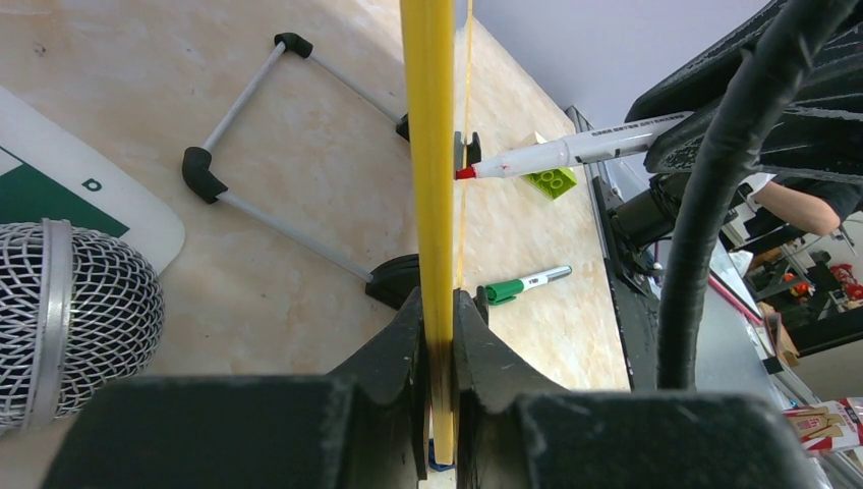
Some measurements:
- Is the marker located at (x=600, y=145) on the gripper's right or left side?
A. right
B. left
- A. right
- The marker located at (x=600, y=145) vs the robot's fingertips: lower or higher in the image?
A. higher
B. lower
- A. higher
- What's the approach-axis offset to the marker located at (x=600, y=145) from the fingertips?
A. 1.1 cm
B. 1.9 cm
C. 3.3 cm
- C. 3.3 cm
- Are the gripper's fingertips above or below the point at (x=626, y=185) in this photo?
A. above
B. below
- B. below
